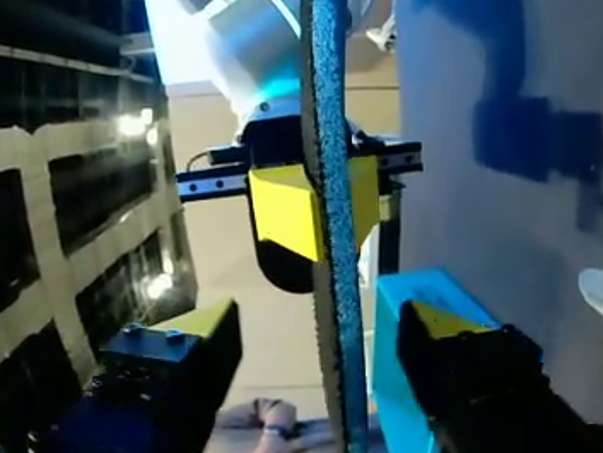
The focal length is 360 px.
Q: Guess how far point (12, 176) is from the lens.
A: Approximately 3.30 m.
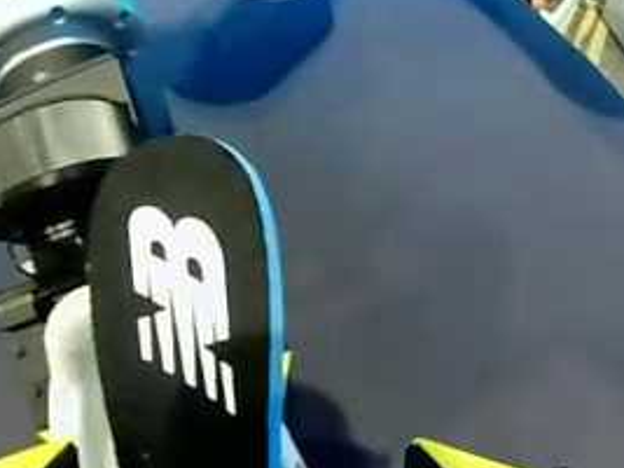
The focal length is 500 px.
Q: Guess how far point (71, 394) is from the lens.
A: Approximately 0.14 m.
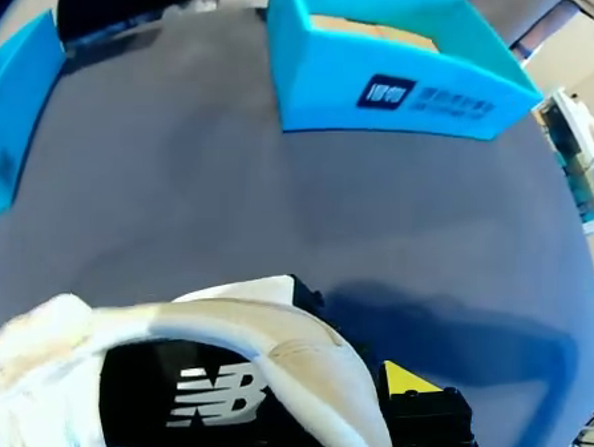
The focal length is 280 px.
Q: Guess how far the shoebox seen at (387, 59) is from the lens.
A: Approximately 0.23 m.
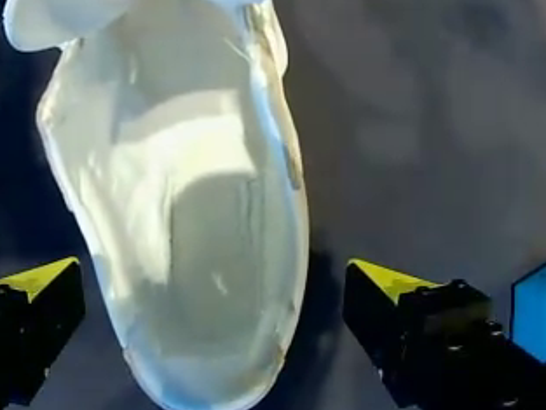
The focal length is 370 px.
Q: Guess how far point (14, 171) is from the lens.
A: Approximately 0.20 m.
